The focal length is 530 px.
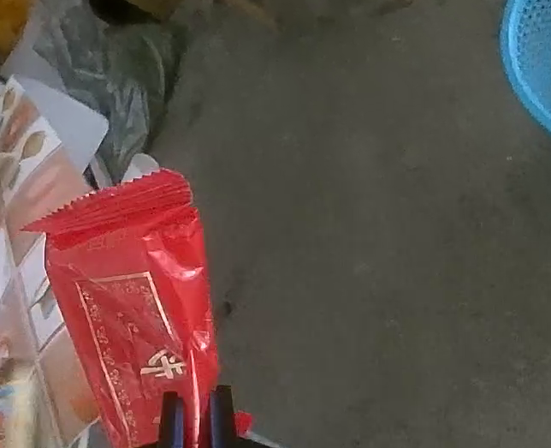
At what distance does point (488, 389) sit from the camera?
1.783 ft

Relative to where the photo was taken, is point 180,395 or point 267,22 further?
point 267,22

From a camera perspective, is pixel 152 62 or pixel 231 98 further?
pixel 152 62

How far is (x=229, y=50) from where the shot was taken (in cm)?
119.7

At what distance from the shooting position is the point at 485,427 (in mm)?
528

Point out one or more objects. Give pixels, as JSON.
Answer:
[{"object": "red wrapper", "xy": [142, 314]}]

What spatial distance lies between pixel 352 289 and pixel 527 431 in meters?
0.317

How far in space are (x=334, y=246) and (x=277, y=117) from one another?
317mm

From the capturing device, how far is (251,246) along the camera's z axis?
2.998ft

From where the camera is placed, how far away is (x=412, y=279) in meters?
0.668

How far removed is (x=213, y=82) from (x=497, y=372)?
908 millimetres

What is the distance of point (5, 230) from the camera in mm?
377

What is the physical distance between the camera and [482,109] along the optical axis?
2.218 feet

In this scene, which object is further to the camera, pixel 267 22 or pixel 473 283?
pixel 267 22

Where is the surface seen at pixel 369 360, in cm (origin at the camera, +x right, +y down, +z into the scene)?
(12.6, 17.5, 66.9)

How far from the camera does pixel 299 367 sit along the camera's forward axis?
0.744 meters

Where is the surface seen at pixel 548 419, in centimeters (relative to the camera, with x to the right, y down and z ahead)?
(30.0, 19.5, 48.2)

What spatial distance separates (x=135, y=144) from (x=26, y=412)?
112.2 cm
